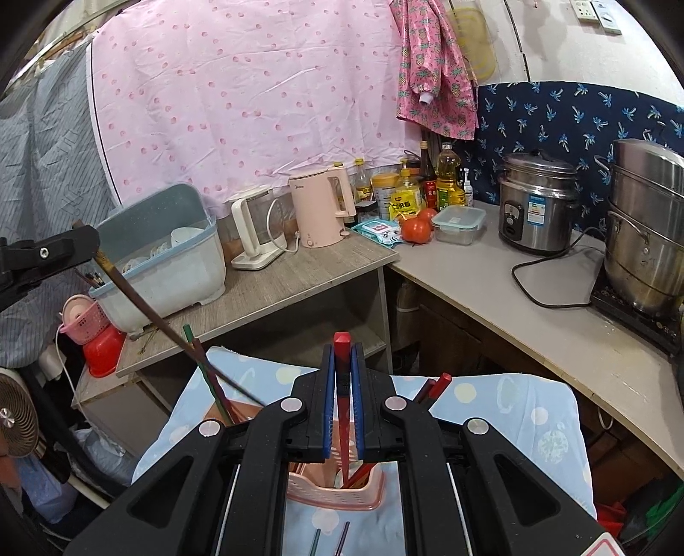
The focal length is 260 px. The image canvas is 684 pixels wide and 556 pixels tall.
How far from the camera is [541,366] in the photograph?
37.5 cm

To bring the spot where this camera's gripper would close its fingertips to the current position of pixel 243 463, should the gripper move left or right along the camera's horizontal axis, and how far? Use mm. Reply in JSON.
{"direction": "left", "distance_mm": 26}

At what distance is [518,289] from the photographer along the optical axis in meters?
0.508

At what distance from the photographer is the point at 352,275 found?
65.5 centimetres

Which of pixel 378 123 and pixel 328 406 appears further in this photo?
pixel 378 123

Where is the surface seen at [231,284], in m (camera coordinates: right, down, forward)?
(-0.324, -0.010, 0.715)

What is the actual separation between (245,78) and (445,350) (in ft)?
3.733

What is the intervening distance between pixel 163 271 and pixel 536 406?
2.588 ft

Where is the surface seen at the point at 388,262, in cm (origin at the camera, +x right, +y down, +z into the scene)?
(11.7, -6.7, 69.3)

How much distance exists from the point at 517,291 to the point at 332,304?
767 millimetres

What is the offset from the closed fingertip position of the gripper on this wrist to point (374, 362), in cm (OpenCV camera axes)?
(11.3, 24.4, 83.7)

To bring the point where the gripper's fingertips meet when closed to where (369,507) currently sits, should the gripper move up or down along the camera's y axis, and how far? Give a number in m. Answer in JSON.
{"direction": "down", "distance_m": 0.236}

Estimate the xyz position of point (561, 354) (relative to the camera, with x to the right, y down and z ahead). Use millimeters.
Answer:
(377, 116, 336)

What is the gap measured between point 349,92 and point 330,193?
1.544 feet

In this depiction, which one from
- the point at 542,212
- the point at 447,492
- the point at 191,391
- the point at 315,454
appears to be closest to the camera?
the point at 447,492

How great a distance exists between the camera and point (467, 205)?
0.916m

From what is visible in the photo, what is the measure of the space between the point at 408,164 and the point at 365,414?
1.108 m

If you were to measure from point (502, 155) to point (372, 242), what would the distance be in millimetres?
657

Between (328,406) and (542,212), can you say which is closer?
(328,406)

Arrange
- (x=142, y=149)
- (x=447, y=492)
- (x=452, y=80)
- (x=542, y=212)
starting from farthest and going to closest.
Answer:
1. (x=452, y=80)
2. (x=142, y=149)
3. (x=542, y=212)
4. (x=447, y=492)

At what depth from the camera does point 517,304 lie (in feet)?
1.539

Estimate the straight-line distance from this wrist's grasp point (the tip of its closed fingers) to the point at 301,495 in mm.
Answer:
256

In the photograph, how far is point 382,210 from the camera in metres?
0.925

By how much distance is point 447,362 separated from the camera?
2.808 feet

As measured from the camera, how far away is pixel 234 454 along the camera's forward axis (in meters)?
0.064

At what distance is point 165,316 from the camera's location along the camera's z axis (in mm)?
604

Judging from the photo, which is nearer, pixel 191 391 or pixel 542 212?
pixel 191 391
